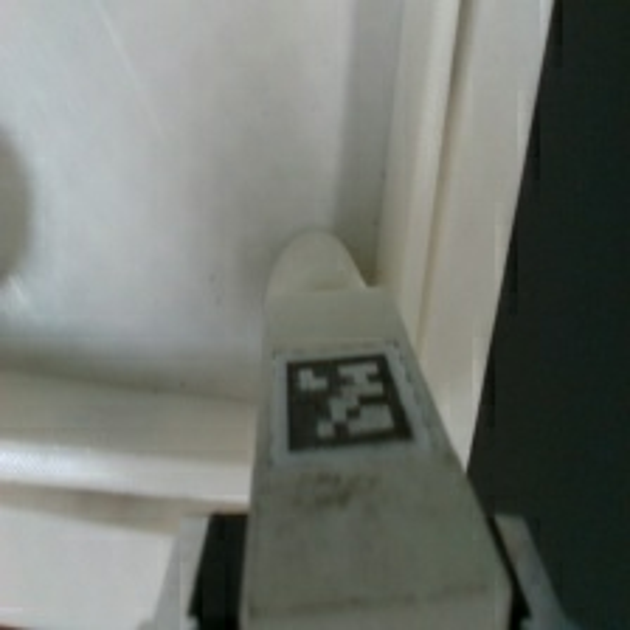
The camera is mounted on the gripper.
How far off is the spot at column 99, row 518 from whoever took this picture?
~12.2 centimetres
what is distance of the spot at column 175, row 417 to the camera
~13.7 centimetres
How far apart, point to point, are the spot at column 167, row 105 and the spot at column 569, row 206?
~13.7 centimetres
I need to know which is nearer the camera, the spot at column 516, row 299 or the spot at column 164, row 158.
The spot at column 164, row 158
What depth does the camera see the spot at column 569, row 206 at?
~15.8 centimetres
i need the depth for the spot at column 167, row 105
~13.2 centimetres
